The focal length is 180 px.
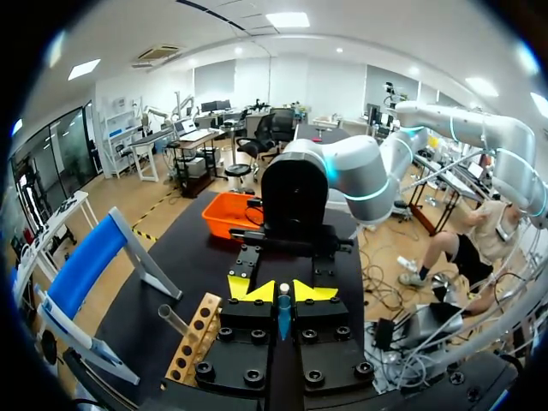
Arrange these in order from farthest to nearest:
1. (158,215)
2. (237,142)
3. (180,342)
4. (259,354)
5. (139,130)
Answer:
(139,130)
(237,142)
(158,215)
(180,342)
(259,354)

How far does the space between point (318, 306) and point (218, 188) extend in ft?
8.05

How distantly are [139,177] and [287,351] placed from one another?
3868 millimetres

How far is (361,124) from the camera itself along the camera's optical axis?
4018mm

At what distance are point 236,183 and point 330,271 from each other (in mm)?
2446

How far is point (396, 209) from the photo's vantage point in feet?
6.49

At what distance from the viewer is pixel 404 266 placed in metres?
1.39

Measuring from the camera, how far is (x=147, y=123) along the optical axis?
1940 mm

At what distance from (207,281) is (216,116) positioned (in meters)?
5.24

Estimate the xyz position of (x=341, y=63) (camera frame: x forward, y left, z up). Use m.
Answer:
(3.372, -1.518, 3.968)

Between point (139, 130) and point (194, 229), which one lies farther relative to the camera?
point (139, 130)

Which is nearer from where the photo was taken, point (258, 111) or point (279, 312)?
point (279, 312)

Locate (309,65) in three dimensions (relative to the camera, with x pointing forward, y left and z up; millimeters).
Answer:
(3568, -687, 3933)

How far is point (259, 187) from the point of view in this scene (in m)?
2.37

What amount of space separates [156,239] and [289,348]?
1.80m

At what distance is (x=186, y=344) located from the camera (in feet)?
0.76

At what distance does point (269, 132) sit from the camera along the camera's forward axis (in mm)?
2475

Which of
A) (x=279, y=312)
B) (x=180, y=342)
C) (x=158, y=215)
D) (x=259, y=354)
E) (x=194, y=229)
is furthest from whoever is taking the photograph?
(x=158, y=215)

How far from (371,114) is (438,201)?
2.87m

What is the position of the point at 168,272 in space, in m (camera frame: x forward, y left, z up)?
(0.445, 0.344, -0.174)

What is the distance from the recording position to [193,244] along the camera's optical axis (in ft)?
1.79

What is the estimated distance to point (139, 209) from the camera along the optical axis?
75.47 inches

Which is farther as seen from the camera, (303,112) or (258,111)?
(258,111)
